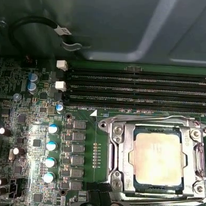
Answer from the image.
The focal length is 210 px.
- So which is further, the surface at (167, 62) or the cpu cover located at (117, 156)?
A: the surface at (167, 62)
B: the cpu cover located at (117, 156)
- A
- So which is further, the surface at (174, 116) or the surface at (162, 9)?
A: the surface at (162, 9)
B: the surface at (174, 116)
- B
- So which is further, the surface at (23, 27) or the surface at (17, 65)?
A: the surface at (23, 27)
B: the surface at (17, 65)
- B
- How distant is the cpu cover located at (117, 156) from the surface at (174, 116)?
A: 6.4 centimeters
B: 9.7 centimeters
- A
